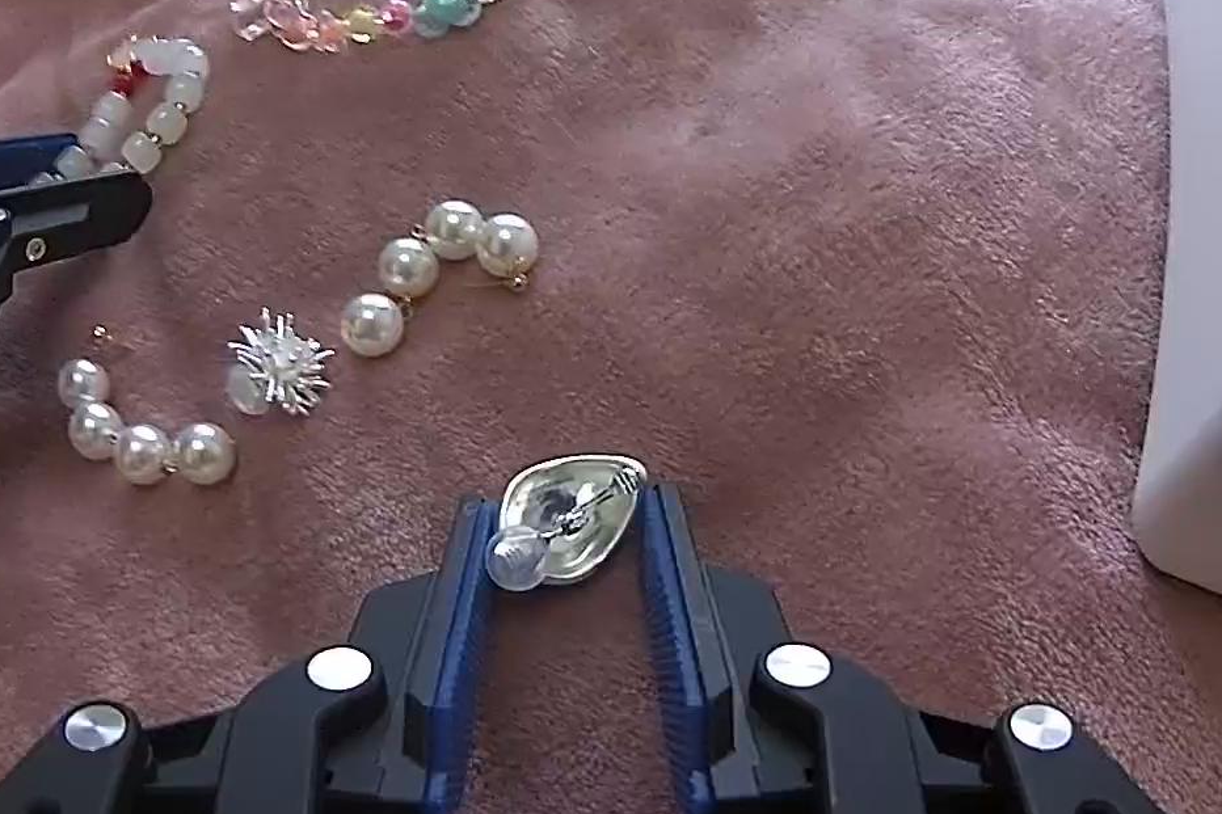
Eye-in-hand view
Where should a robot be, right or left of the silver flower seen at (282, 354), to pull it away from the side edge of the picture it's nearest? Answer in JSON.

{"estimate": "right"}

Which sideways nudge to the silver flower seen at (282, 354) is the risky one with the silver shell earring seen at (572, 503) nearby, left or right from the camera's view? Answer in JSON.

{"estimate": "right"}

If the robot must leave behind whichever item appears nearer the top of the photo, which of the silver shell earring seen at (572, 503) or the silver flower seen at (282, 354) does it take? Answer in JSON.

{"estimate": "the silver shell earring"}

